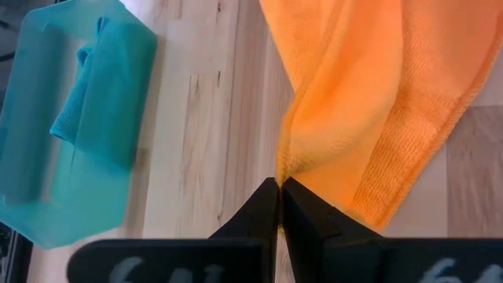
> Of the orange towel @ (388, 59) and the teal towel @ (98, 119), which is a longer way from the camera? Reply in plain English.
The teal towel is farther.
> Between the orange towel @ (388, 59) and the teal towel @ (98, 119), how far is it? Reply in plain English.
That's roughly 10.0 inches.
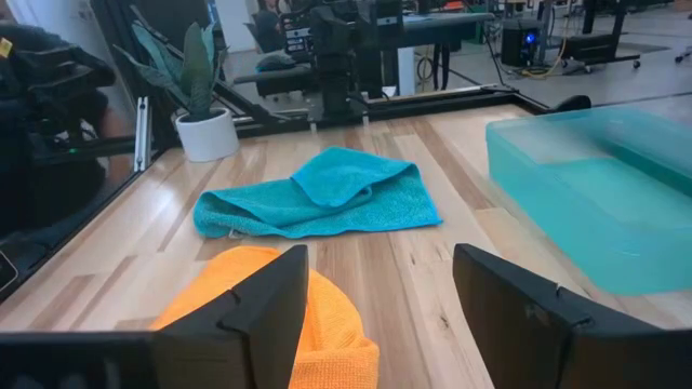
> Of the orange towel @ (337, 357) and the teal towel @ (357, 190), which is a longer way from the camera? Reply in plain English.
The teal towel is farther.
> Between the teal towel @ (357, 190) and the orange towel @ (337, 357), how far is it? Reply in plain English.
That's roughly 9.3 inches.
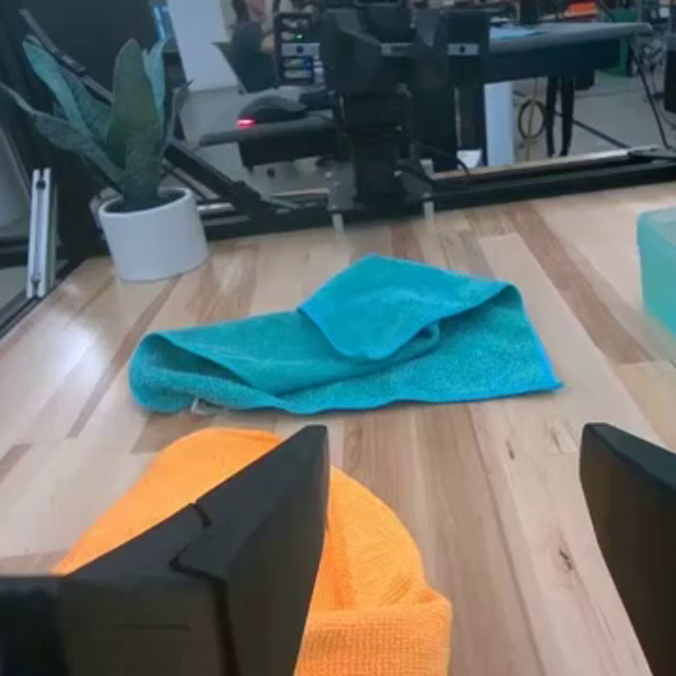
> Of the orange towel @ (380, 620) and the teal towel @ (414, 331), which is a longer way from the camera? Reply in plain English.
The teal towel is farther.
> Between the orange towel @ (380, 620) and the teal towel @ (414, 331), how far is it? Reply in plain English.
That's roughly 9.3 inches.
